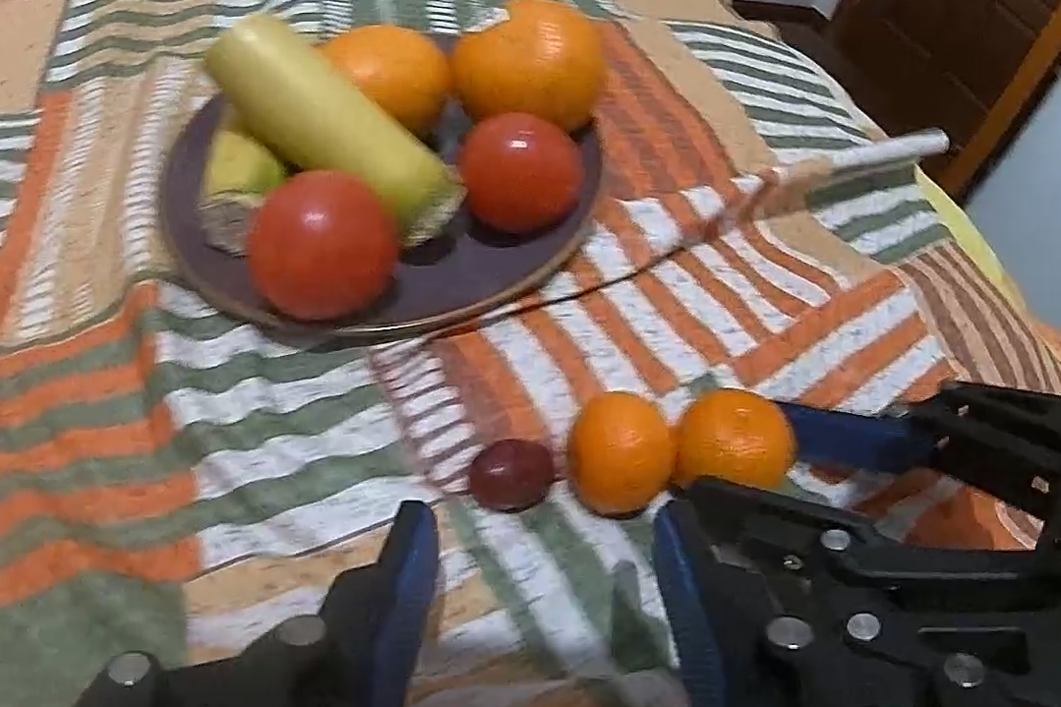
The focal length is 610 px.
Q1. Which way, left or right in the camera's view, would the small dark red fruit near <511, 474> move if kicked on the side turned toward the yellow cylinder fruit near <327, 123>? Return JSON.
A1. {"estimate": "right"}

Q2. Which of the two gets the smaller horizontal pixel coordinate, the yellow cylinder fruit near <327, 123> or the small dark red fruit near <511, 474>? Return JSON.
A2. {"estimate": "the yellow cylinder fruit"}

